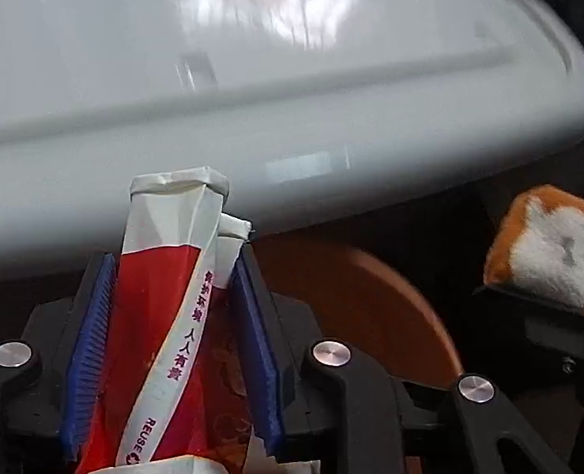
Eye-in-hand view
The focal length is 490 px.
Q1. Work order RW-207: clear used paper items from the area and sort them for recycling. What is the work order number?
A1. The work order number is RW-207.

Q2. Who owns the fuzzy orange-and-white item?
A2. I can't tell who owns it from the photo.

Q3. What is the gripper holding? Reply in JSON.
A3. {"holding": "crumpled red-and-white paper item"}

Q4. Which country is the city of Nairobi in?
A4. Kenya

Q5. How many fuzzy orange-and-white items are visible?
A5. Just one

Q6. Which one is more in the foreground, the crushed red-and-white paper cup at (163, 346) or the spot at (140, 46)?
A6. The crushed red-and-white paper cup.

